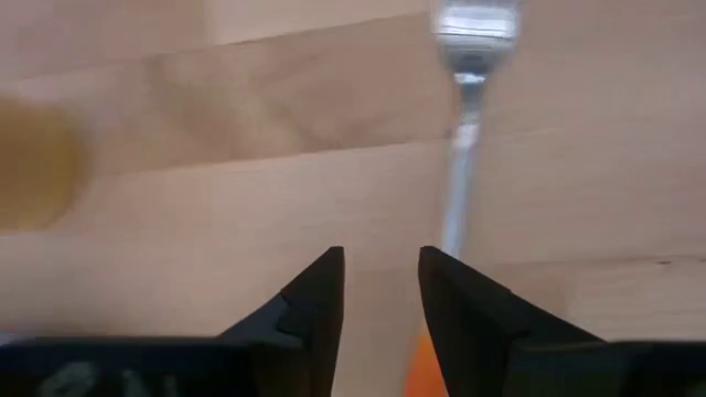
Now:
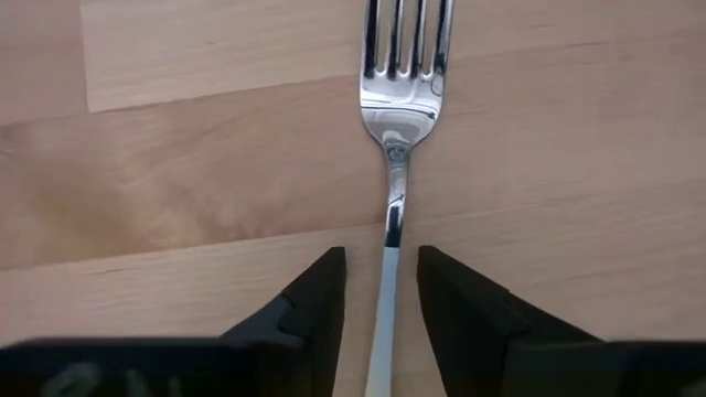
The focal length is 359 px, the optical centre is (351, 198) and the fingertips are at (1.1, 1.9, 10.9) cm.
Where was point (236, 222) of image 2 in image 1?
[324, 136]
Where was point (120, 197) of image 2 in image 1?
[233, 113]
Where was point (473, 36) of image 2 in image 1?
out of view
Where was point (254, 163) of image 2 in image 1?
[342, 87]
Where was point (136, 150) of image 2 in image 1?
[249, 75]
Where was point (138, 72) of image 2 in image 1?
[254, 12]
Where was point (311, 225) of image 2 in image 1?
[386, 140]
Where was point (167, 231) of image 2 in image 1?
[268, 141]
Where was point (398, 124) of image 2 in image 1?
[472, 51]
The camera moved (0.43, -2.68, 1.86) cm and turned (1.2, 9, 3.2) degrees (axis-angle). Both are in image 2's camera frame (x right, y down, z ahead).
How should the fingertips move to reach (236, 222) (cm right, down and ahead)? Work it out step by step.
In image 1: (324, 136)
Lens distortion: small
Without the rotation = (324, 136) rotated by (-1.2, -9, -3.2) degrees = (263, 145)
Shift in y = 145 - 222 = -77 px
Pixels from centre = 145 - 198 = -53 px
Depth = (focal length × move down - pixels from centre × move ahead) / shift = (359 × (-2.68) - (-53) × 1.86) / (-77) = (-962.12 - (-98.58)) / (-77) = -863.54 / (-77) = 11.2 cm
Right of the camera = (x - centre x) × depth / focal length = (236 - 351) × 11.2 / 359 = -3.6 cm
Down from the camera = (y - centre y) × depth / focal length = (222 - 198) × 11.2 / 359 = 0.7 cm
From the fingertips = (right, down, depth) - fingertips = (-3.6, 0.7, 11.2) - (1.1, 1.9, 10.9) = (-4.7, -1.2, 0.3) cm
Between the fingers? maybe
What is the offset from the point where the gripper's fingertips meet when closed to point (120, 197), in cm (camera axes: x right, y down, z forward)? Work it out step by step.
In image 1: (233, 113)
Lens distortion: small
Without the rotation = (233, 113) rotated by (-1.2, -9, -3.2) degrees = (163, 124)
Shift in y = 124 - 197 = -73 px
Pixels from centre = 124 - 198 = -74 px
Depth = (focal length × move down - pixels from centre × move ahead) / shift = (359 × (-2.68) - (-74) × 1.86) / (-73) = (-962.12 - (-137.64)) / (-73) = -824.48 / (-73) = 11.3 cm
Right of the camera = (x - centre x) × depth / focal length = (120 - 351) × 11.3 / 359 = -7.3 cm
Down from the camera = (y - centre y) × depth / focal length = (197 - 198) × 11.3 / 359 = 0.0 cm
From the fingertips = (right, down, depth) - fingertips = (-7.3, 0.0, 11.3) - (1.1, 1.9, 10.9) = (-8.4, -1.9, 0.4) cm
Between the fingers? no
